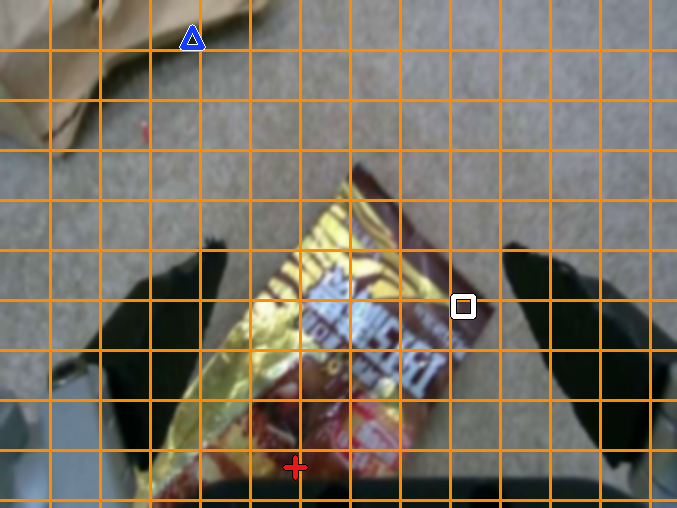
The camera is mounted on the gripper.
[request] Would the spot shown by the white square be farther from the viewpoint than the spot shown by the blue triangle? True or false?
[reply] false
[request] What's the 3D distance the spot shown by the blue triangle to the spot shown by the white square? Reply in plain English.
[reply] Looks like 17 cm.
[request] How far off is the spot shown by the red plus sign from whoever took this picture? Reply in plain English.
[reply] Roughly 12 cm from the viewpoint.
